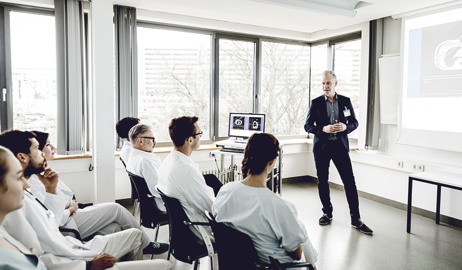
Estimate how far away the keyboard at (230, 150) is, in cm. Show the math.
Edges: (220, 149), (243, 151)
Real size ≈ 31.4 cm
Size in the image = √((243 - 220)² + (151 - 149)²) = 23 px
Focal length ≈ 320 px
Distance = focal length · real size / size in the image = 320 · 31.4 / 23 = 436.9 cm
